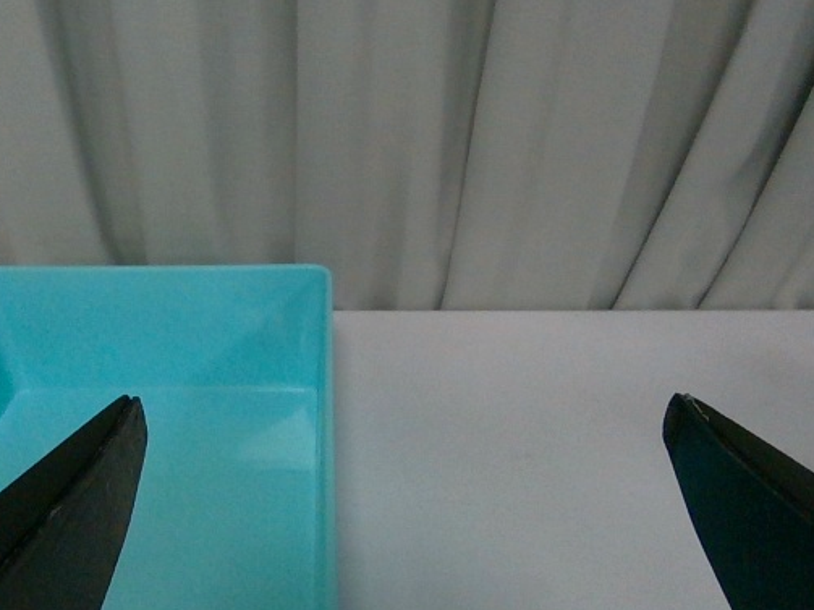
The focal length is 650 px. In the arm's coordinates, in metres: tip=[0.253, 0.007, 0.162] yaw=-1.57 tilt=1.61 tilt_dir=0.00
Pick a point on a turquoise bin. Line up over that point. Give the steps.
Turquoise bin: pixel (26, 348)
Spot straight below the gripper: below the picture
Offset right in the picture ≈ -0.223 m
Offset up in the picture ≈ 0.298 m
Picture right, in the arm's axes = (cos(yaw), sin(yaw)) = (cos(-1.57), sin(-1.57)) = (0.001, -1.000)
Picture up, in the arm's axes = (-sin(yaw), cos(yaw)) = (1.000, 0.001)
Move = offset right × picture right + offset up × picture up = -0.223 × (0.001, -1.000) + 0.298 × (1.000, 0.001) = (0.298, 0.223) m
Target = tip + move = (0.253, 0.007) + (0.298, 0.223) = (0.551, 0.230) m
Length of the move = √(0.298² + 0.223²) = 0.372 m
Lined up to begin with (within 0.02 m)? 0.372 ≥ 0.02, so no
